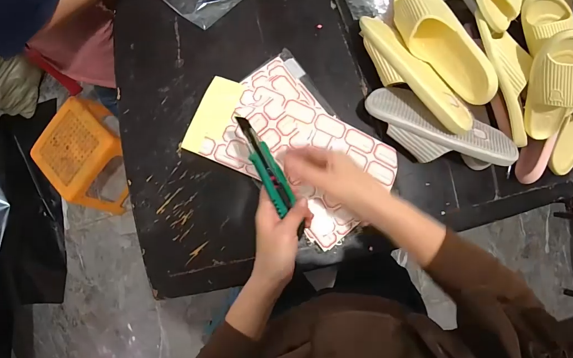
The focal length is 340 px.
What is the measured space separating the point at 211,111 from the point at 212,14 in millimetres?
194

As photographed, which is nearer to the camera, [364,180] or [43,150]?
[364,180]

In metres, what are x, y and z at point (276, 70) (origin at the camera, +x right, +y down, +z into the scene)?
(-0.018, -0.187, 0.564)

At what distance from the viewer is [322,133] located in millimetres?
557

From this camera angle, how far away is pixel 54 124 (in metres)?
0.948

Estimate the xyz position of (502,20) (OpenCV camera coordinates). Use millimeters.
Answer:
(348, -272, 434)

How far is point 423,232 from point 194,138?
37.6 cm

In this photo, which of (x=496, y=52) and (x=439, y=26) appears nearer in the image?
(x=496, y=52)

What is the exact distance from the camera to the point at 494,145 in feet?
1.643

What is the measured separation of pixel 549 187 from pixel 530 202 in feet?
0.238

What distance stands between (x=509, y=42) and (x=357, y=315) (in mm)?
490

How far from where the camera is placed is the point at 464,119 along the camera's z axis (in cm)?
48.1

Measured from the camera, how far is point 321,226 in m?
0.552

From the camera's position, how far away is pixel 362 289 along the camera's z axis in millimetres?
722

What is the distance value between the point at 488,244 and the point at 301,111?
55.30 inches

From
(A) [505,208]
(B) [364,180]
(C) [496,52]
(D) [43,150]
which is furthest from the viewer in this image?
(D) [43,150]

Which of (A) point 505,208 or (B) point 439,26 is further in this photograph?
(A) point 505,208

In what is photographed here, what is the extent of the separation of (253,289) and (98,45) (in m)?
0.681

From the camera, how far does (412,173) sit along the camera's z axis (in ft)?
1.918

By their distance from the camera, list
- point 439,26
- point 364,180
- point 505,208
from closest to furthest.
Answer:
point 364,180 < point 439,26 < point 505,208

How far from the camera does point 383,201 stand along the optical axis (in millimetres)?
379

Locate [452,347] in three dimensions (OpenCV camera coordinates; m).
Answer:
(0.121, 0.121, 0.205)

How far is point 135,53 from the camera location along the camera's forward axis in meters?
0.563
